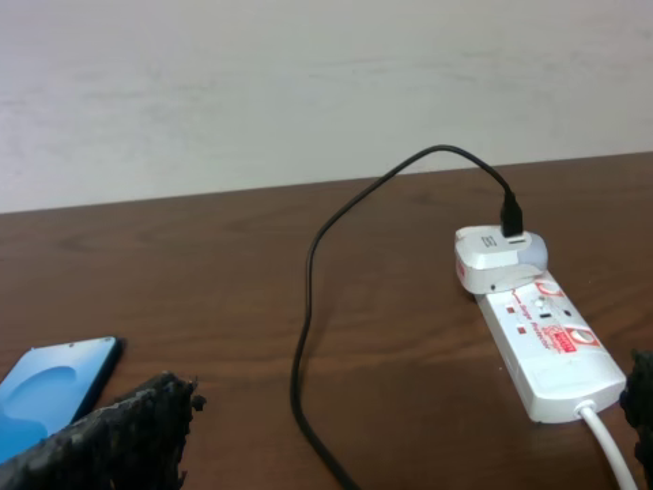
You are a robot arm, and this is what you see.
**how far ahead along the gripper direction is the phone
In millimeters, please.**
approx. 160 millimetres

**Left or right of the claw is the phone?**
left

